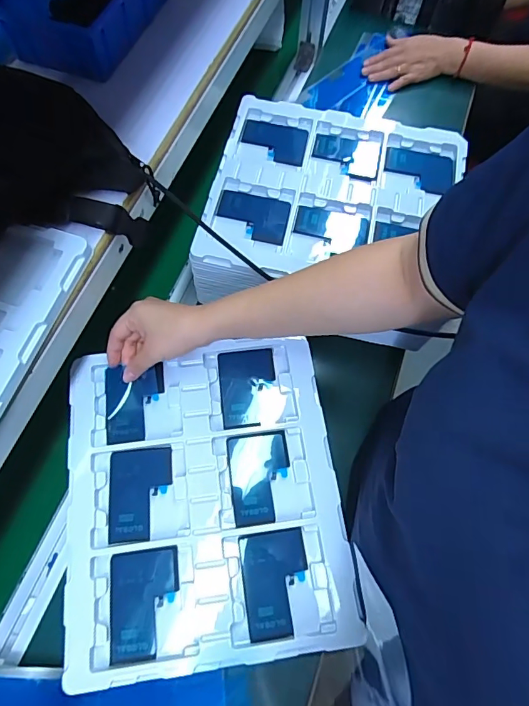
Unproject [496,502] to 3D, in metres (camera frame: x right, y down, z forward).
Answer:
(0.102, 0.065, 0.212)

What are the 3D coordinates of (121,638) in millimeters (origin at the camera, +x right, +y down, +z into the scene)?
(-136, 265, 440)

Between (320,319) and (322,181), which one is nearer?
(320,319)

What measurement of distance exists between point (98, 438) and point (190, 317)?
171 mm

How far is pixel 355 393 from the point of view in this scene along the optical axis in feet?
2.242

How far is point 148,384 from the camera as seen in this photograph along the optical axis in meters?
0.517

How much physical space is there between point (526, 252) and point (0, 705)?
0.583m

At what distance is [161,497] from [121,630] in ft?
0.395

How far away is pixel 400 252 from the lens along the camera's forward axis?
392 millimetres

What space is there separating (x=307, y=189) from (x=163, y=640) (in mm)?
518

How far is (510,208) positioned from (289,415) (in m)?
0.337

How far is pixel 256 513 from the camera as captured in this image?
19.08 inches

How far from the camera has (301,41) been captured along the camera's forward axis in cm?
80.8

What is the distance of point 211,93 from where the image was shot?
597 millimetres

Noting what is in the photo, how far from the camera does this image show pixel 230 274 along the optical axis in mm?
551

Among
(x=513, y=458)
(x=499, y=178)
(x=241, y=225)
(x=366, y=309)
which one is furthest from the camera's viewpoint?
(x=241, y=225)

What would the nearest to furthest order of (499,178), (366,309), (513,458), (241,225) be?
(513,458), (499,178), (366,309), (241,225)

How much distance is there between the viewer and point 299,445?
51.1 cm

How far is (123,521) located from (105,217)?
12.09 inches

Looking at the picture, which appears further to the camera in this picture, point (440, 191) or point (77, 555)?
point (440, 191)

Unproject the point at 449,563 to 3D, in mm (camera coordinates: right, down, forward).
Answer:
(93, 105, 242)

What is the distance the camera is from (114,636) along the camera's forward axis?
441 millimetres
